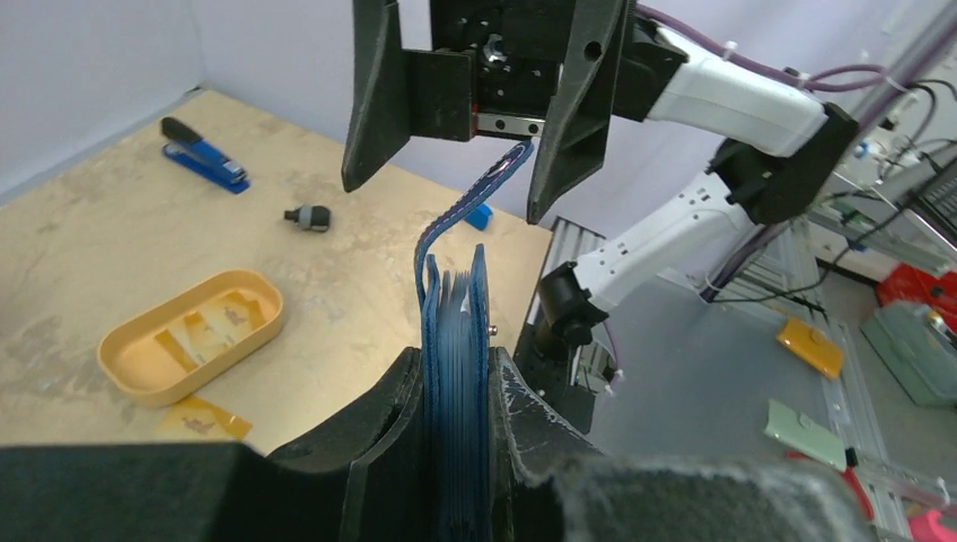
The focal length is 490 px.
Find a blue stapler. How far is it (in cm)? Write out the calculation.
Position in the image: (187, 149)
Edges: (161, 131), (246, 188)
Size in pixels = √((246 − 161)² + (188 − 131)²) = 102 px
Physical size ≈ 14.6 cm
Distance from the camera = focal length × physical size / size in pixels = 490 × 14.6 / 102 = 70.1 cm
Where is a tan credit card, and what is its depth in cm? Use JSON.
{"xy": [198, 420], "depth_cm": 52.2}
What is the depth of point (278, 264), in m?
0.69
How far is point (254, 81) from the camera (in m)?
0.90
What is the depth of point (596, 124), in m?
0.25
